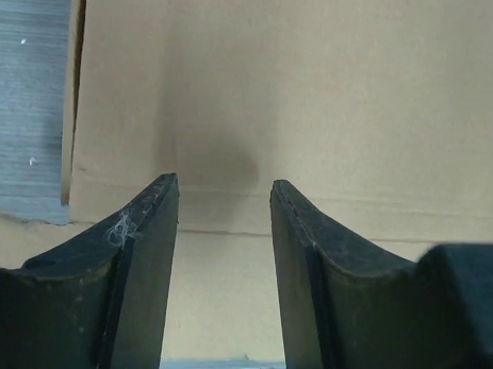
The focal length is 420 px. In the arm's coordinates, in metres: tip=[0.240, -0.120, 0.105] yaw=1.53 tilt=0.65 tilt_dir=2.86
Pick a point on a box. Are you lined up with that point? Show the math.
Box: pixel (351, 40)
Spot straight below the gripper: (209, 159)
Gap right in the picture: about 0.060 m
Gap up in the picture: about 0.047 m
Picture right, in the arm's axes = (cos(yaw), sin(yaw)) = (cos(1.53), sin(1.53)) = (0.041, 0.999)
Picture up, in the arm's axes = (-sin(yaw), cos(yaw)) = (-0.999, 0.041)
Move = gap right * picture right + gap up * picture up = 0.060 * (0.041, 0.999) + 0.047 * (-0.999, 0.041) = (-0.044, 0.062) m
Goal = tip + move = (0.240, -0.120) + (-0.044, 0.062) = (0.196, -0.058) m
Length of the move = sqrt((-0.044)^2 + 0.062^2) = 0.076 m
Lined up (within 0.02 m)? 0.076 >= 0.02, so no
